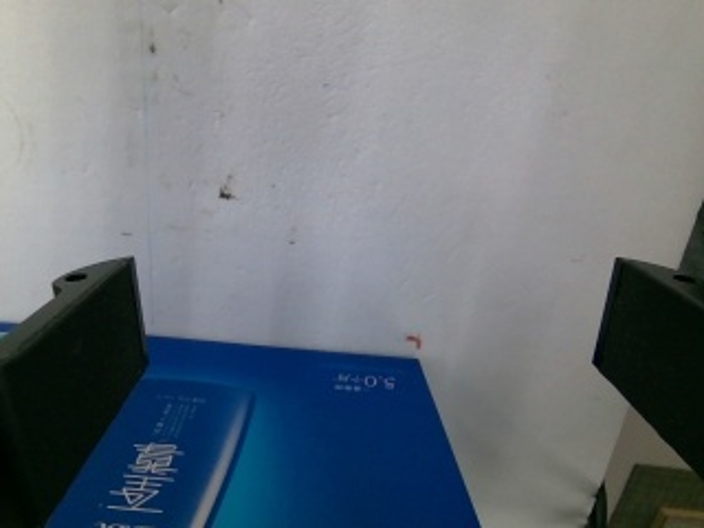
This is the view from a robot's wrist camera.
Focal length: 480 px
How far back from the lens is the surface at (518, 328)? From the lens, the surface at (518, 328) is about 28.7 cm away.
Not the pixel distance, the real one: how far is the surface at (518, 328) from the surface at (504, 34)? In the real scene, the surface at (518, 328) and the surface at (504, 34) are separated by 16.0 cm, point to point.
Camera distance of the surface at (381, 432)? Relative to the camera, the surface at (381, 432) sits at a depth of 21.7 cm.
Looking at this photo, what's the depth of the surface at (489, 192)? The surface at (489, 192) lies at roughly 25.8 cm from the camera.
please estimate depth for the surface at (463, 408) The estimated depth of the surface at (463, 408) from the camera is 30.3 cm.
